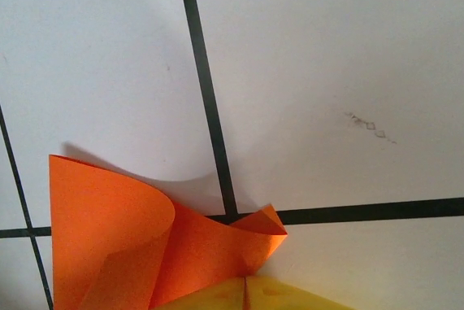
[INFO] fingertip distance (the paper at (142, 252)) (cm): 3.5
